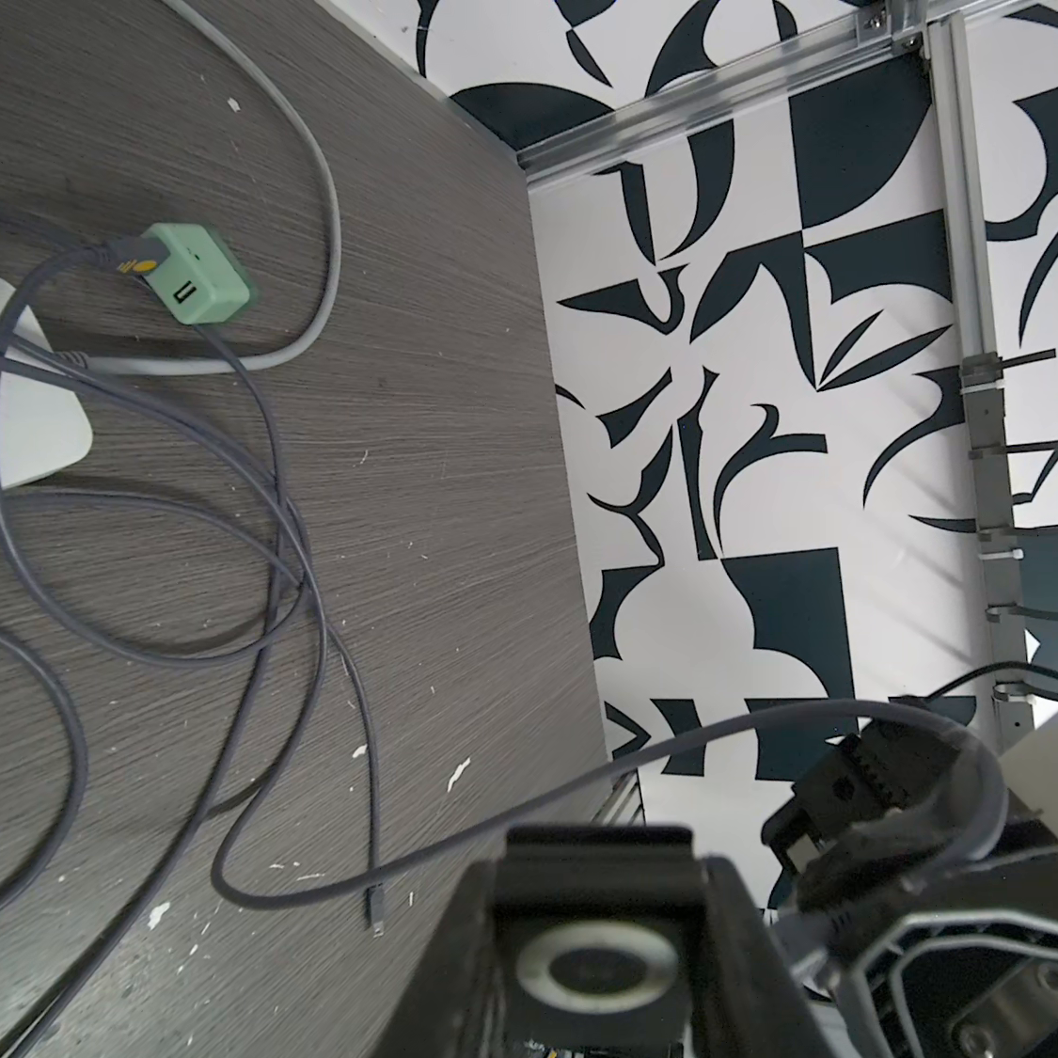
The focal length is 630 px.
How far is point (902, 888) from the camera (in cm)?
11.1
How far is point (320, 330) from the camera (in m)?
0.43
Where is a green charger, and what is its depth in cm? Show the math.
Position in the image: (204, 288)
Edges: (158, 297), (225, 246)
Size in the image = √((225 - 158)² + (297 - 246)²) = 84 px
True size ≈ 4.3 cm
Depth = focal length · true size / size in the image = 630 · 4.3 / 84 = 32.2 cm
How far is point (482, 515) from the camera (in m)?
0.59
